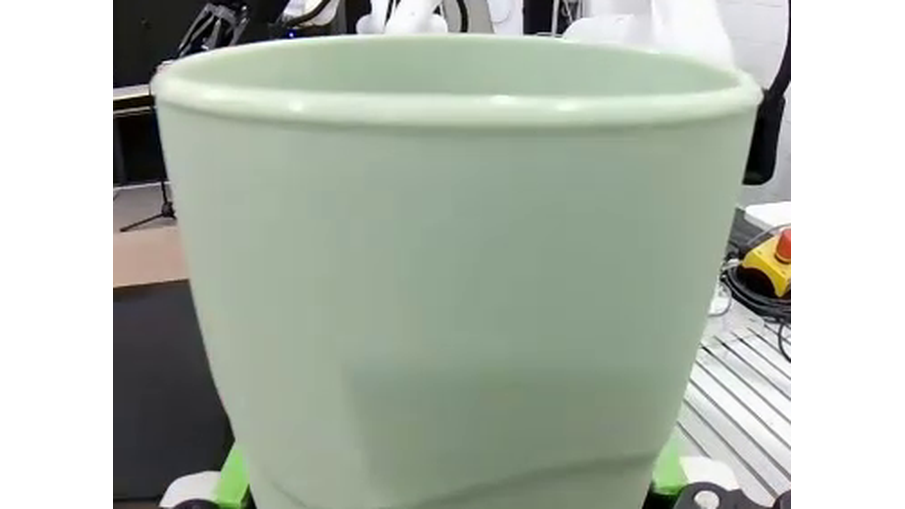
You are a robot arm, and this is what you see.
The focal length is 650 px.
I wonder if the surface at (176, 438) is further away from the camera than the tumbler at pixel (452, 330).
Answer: Yes
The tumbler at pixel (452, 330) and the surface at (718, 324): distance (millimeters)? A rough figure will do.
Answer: 859 millimeters
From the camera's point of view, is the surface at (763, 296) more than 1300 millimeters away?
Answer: No
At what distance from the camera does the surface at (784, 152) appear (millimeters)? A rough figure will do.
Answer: 2984 millimeters
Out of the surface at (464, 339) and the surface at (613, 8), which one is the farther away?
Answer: The surface at (613, 8)
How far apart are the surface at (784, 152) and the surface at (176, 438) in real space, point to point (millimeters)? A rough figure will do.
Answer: 3243 millimeters
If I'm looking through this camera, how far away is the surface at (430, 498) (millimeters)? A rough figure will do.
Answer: 75 millimeters
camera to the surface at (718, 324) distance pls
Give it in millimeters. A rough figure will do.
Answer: 836 millimeters
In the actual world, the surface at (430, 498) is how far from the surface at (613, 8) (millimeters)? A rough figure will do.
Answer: 4709 millimeters
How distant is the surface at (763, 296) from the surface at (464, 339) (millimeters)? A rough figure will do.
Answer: 937 millimeters
